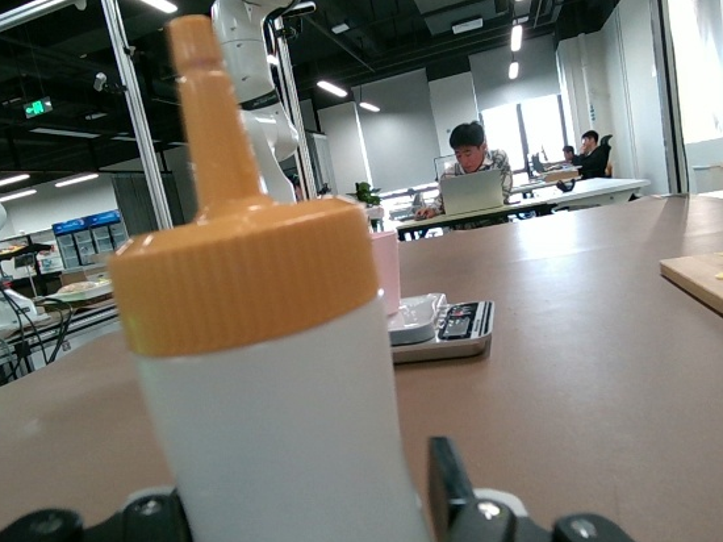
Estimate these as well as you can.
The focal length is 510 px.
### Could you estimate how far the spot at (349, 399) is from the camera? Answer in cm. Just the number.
9.9

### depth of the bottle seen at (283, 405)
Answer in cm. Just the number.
9.1

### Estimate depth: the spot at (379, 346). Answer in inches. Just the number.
4.1

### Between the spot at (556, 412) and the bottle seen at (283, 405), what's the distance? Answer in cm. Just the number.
28.5

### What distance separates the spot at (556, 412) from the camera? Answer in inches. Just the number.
13.0

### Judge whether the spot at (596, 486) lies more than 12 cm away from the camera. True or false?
True.

